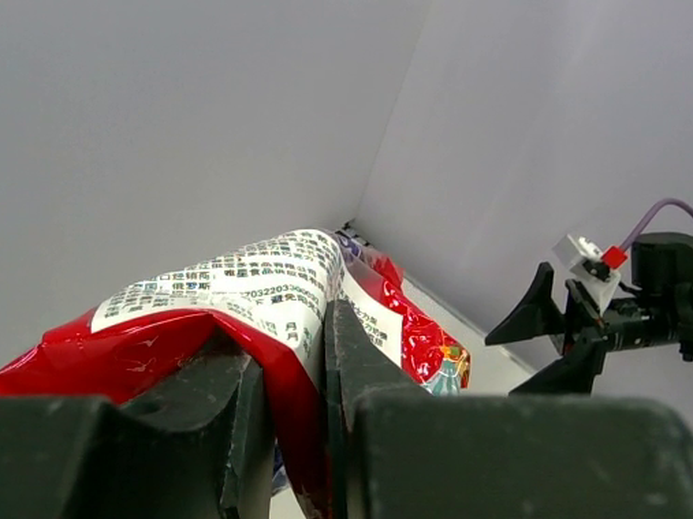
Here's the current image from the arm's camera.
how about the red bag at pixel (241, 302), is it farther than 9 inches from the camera Nope
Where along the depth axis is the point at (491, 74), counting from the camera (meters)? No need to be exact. About 0.83 meters
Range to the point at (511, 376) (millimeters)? About 916 millimeters
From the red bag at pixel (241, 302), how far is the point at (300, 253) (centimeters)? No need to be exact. About 3 centimeters
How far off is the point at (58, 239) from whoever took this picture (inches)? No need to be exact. About 23 inches
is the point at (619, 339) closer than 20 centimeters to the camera Nope
